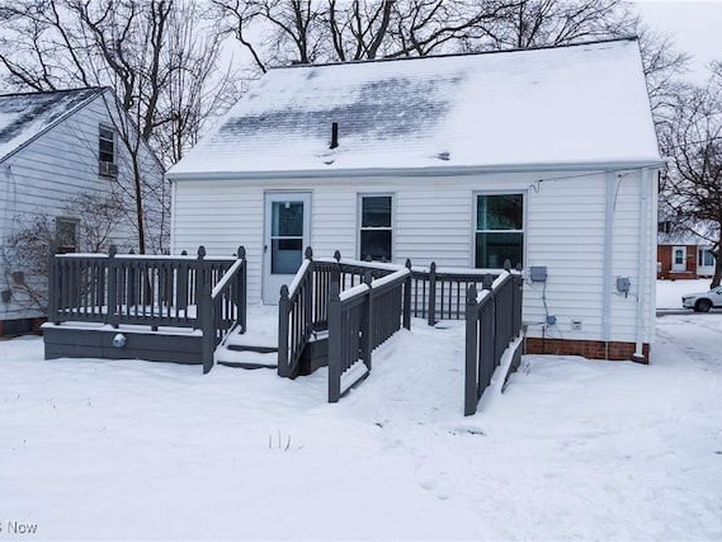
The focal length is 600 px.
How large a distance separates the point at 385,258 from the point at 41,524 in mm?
7627

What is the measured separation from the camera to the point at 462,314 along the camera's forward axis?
981cm

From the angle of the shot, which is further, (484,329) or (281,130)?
(281,130)

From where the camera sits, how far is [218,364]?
722cm

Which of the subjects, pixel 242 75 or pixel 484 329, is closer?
pixel 484 329

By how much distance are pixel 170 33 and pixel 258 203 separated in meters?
6.37

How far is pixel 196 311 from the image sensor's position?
8014 millimetres

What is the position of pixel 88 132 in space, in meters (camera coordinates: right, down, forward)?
(-7.17, -3.64, 15.84)

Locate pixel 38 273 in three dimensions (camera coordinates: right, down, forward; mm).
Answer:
(-7513, 60, 14061)

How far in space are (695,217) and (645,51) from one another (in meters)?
8.62

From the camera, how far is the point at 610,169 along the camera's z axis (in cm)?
916

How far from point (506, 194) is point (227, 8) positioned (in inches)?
722

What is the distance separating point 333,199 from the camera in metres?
10.9

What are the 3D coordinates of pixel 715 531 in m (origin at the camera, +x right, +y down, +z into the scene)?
(2.04, 1.50, 3.39)

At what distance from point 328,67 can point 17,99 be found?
9.07 meters

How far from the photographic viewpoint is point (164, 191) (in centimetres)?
1747

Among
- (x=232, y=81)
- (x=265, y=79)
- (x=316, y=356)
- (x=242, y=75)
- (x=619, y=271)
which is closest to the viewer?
(x=316, y=356)

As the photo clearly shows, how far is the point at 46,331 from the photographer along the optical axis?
8.37 metres

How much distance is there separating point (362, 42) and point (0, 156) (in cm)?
1525

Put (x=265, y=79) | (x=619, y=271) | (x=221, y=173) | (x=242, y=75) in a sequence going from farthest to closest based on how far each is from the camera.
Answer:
(x=242, y=75) → (x=265, y=79) → (x=221, y=173) → (x=619, y=271)

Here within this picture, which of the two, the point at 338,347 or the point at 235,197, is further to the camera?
the point at 235,197

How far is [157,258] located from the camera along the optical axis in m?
7.68

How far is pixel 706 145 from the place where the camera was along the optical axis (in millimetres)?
26349
